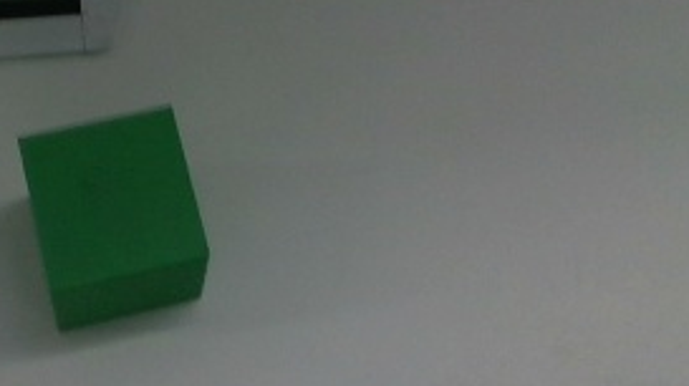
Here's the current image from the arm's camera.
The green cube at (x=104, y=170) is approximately 4 centimeters in width.
